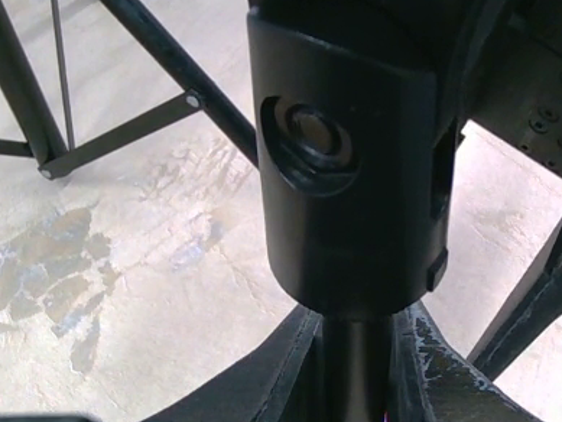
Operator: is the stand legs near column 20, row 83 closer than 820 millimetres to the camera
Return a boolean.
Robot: true
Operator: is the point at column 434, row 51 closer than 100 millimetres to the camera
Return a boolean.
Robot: true
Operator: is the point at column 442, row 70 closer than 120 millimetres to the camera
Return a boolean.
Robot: true
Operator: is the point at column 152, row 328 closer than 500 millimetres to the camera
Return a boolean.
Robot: true
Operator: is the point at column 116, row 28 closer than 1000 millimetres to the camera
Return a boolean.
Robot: true
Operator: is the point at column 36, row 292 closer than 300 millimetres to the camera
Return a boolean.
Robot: false
